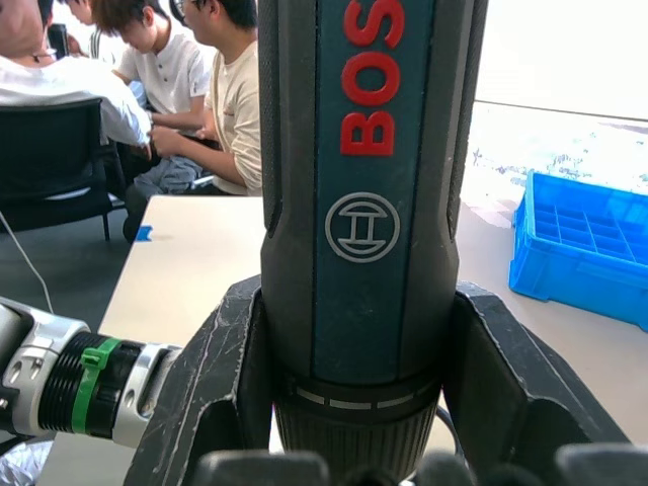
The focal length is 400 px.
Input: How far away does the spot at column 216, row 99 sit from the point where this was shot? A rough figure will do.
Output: 44 in.
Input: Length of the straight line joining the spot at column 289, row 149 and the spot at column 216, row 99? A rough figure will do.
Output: 46 in.
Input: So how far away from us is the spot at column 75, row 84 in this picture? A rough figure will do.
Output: 42 in.
